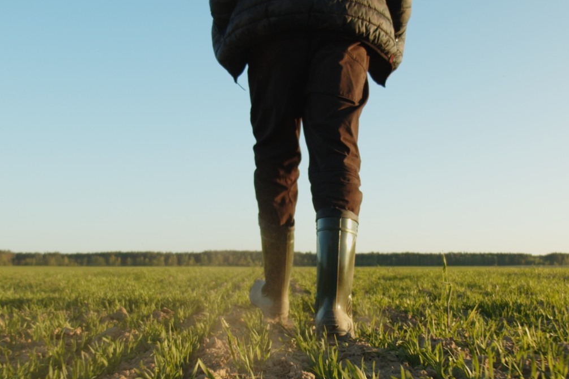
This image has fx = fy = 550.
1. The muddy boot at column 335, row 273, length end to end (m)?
0.35 metres
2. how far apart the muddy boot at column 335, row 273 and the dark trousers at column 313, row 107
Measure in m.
0.45 metres
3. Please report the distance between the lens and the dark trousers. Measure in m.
1.48 metres
